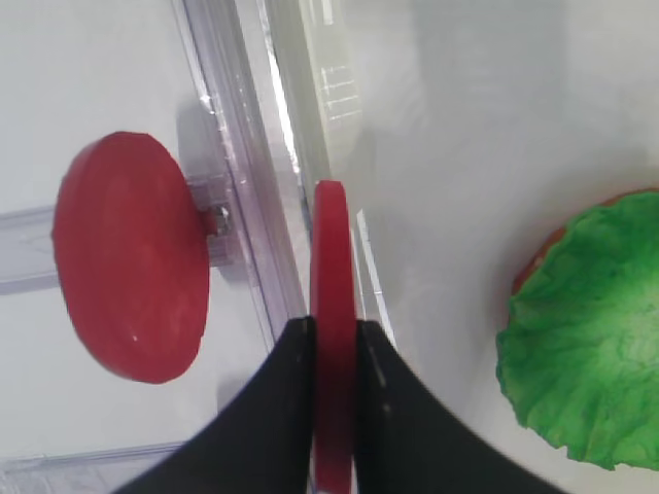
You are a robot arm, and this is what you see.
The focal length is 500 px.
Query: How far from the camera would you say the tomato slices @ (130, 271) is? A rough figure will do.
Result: 144 millimeters
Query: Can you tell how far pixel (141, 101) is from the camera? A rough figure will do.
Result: 195 millimeters
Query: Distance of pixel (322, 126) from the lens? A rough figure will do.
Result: 192 millimeters
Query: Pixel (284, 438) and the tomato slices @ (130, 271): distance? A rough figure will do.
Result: 89 millimeters
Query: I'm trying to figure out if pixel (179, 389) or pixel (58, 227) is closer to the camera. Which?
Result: pixel (58, 227)
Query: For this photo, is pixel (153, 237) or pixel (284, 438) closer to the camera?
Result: pixel (284, 438)
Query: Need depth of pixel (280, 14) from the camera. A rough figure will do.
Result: 177 millimeters
